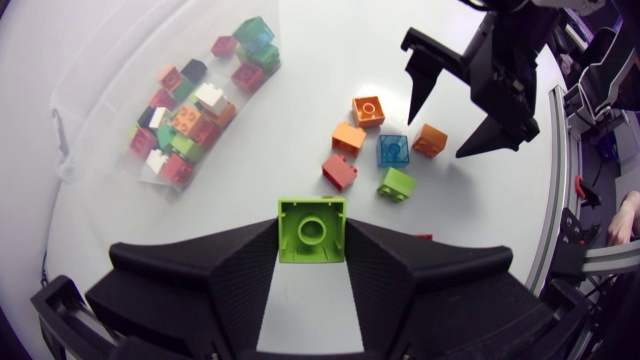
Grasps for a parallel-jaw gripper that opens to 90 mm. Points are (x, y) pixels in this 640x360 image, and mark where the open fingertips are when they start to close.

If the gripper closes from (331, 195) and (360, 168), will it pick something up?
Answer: Yes

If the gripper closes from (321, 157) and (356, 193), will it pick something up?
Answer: Yes

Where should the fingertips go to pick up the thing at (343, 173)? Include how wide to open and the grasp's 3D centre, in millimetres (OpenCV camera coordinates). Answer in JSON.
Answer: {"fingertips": [[310, 156], [366, 197]], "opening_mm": 76, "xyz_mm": [30, 15, 241]}

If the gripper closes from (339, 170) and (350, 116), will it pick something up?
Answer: No

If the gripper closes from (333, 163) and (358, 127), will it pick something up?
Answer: No

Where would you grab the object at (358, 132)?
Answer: [[312, 138], [382, 148]]

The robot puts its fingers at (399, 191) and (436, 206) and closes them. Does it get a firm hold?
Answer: No

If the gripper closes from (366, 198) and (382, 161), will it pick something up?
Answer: No

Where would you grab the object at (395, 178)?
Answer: [[379, 214], [403, 163]]

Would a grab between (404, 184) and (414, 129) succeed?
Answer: No

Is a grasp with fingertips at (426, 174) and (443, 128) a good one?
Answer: Yes

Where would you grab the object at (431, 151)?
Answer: [[423, 172], [431, 120]]

